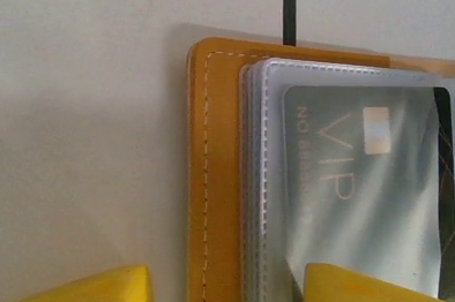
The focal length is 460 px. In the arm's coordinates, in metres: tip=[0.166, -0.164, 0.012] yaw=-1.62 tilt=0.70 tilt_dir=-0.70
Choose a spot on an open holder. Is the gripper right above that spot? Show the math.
Open holder: at (210, 220)
Spot straight below the gripper: (216, 281)
Offset right in the picture ≈ -0.002 m
Offset up in the picture ≈ 0.013 m
Picture right, in the arm's axes = (cos(yaw), sin(yaw)) = (cos(-1.62), sin(-1.62)) = (-0.049, -0.999)
Picture up, in the arm's axes = (-sin(yaw), cos(yaw)) = (0.999, -0.049)
Move = offset right × picture right + offset up × picture up = -0.002 × (-0.049, -0.999) + 0.013 × (0.999, -0.049) = (0.013, 0.001) m
New position = tip + move = (0.166, -0.164) + (0.013, 0.001) = (0.179, -0.163) m
Length of the move = √(0.013² + 0.001²) = 0.013 m
Lined up (within 0.02 m)? 0.013 < 0.02, so yes
